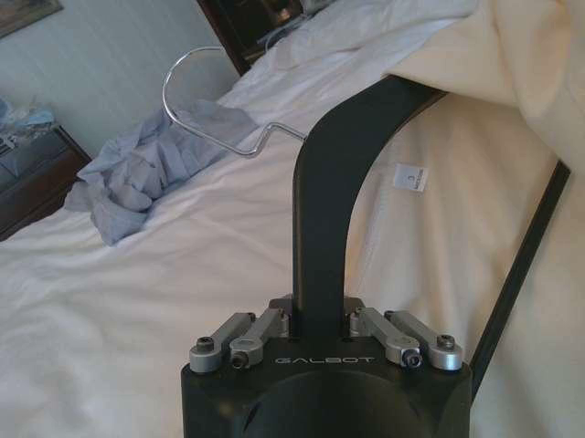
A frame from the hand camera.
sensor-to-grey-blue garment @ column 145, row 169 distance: 0.669 m
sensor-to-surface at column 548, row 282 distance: 0.194 m
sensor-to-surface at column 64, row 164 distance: 2.288 m
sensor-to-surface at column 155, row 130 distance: 0.843 m
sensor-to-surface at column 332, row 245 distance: 0.201 m
